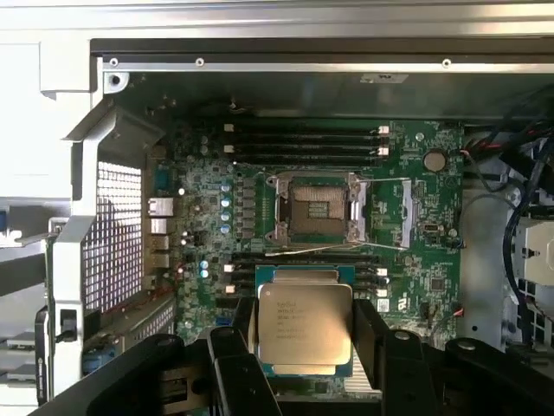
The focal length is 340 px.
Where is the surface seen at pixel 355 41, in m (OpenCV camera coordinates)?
(0.043, -0.094, 0.185)

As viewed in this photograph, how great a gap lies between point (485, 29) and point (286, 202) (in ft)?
0.694

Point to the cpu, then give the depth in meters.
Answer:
(305,324), 0.141 meters

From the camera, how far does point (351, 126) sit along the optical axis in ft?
1.110

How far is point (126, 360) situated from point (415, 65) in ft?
0.644

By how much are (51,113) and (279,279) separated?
1.185 ft

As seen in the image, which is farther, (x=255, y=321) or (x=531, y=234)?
(x=531, y=234)

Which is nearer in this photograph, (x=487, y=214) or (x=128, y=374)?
(x=128, y=374)

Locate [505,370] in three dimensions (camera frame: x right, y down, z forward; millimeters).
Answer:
(58, 40, 86)

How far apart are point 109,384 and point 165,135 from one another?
289 mm

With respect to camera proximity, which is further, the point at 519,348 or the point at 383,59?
the point at 519,348

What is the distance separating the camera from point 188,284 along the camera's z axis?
13.84 inches

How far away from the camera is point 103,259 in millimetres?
249

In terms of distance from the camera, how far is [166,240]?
13.14 inches

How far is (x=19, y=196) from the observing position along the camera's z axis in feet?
1.234

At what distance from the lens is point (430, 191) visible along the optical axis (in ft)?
1.112

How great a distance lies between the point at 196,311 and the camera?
35.2 cm

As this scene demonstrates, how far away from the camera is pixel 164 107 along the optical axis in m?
0.288
